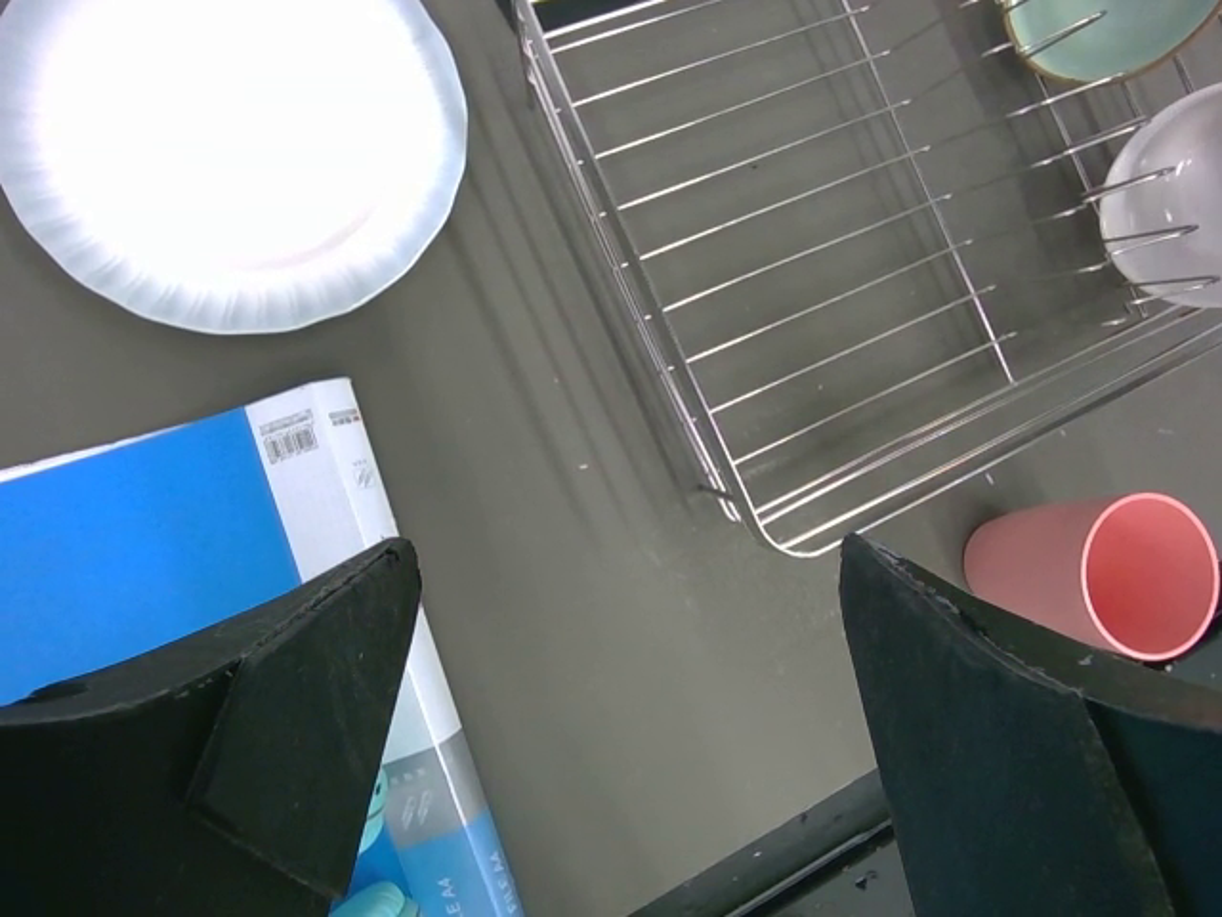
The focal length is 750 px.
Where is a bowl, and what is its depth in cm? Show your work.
Location: (1177, 144)
Edges: (1160, 111), (1160, 297)
Apparent span = 297 - 111 = 186 px
Actual span ≈ 10.2 cm
Distance = focal length × actual span / apparent span = 750 × 10.2 / 186 = 41.1 cm
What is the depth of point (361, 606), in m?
0.120
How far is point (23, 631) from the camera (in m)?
0.340
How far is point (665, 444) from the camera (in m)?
0.414
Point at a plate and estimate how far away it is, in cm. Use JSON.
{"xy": [235, 167], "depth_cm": 36.6}
